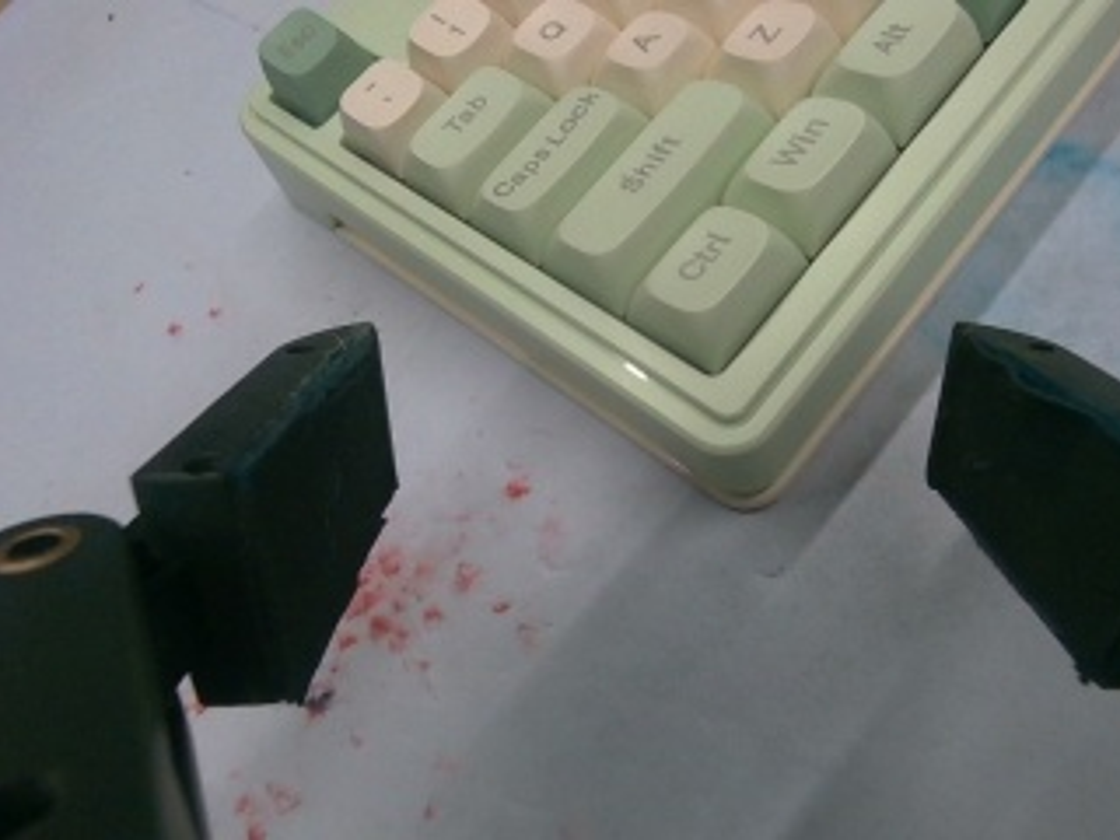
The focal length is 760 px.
The true width of the Ctrl key located at (708,295) is 2 cm.
The keyboard is at a depth of 12 cm.
The Ctrl key located at (708,295) lies at roughly 11 cm from the camera.
